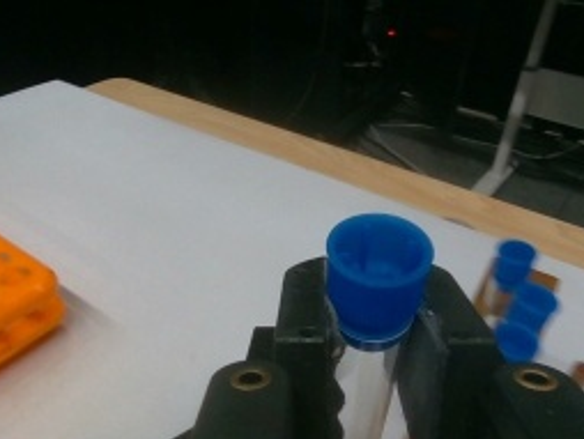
The estimated width of the blue cap located at (380, 249) is 15 mm.
The longest visible dimension of the blue cap located at (380, 249) is 22 mm.
